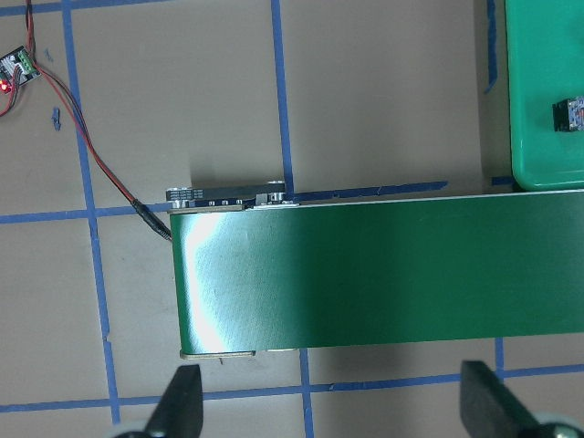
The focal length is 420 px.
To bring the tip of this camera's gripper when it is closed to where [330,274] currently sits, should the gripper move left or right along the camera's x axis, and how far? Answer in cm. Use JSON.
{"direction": "right", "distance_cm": 2.5}

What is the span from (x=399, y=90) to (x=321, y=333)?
28.9cm

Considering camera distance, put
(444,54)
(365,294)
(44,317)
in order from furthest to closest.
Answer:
(44,317) → (444,54) → (365,294)

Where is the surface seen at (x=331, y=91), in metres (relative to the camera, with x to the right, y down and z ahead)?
(0.043, -0.150, 0.492)

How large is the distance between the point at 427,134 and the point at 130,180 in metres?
0.354

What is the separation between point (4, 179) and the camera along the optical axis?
1.652 ft

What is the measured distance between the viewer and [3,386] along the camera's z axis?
0.530 meters

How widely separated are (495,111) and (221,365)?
1.468ft

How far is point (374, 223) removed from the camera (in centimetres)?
43.3

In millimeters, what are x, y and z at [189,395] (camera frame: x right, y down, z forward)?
(-32, 54, 130)

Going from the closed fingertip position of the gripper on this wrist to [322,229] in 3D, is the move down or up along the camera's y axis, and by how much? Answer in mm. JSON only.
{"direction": "up", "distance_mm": 48}

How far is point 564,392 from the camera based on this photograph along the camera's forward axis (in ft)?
1.721

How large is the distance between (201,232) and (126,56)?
0.758ft

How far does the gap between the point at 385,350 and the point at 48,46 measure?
21.19 inches

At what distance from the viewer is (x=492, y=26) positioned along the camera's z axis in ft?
1.585

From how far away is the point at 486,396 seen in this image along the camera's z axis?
0.409ft

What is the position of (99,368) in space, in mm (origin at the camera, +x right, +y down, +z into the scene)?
(-242, 184, 526)

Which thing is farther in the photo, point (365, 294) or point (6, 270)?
point (6, 270)

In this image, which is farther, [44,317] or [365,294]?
[44,317]

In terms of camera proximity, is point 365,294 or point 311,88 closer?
point 365,294

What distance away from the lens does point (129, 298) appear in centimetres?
51.7

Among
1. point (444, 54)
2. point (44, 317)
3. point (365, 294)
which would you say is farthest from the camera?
point (44, 317)

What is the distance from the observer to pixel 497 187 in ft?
1.643

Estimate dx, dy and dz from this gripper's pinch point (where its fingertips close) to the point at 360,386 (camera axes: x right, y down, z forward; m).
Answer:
(0.070, 0.149, 0.366)

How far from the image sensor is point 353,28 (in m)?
0.485

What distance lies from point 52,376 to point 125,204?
0.780 feet

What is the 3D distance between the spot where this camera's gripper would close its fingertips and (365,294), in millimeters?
287
